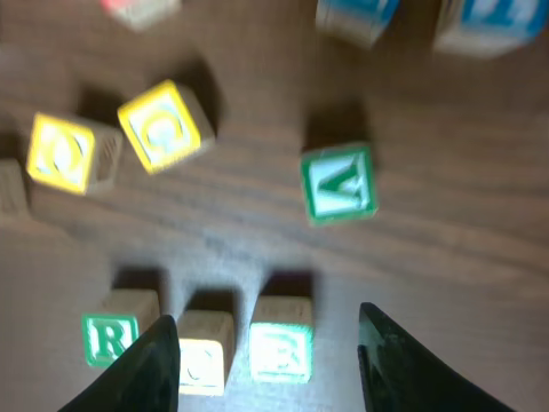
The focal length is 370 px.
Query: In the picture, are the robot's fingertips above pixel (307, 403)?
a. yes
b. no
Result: a
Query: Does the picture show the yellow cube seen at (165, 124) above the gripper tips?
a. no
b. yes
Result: b
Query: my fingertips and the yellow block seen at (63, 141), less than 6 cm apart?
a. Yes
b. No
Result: b
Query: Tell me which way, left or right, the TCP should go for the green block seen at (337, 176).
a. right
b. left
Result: a
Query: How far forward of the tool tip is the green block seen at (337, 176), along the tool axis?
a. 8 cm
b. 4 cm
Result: a
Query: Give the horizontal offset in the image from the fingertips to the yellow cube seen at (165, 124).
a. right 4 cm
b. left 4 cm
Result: b
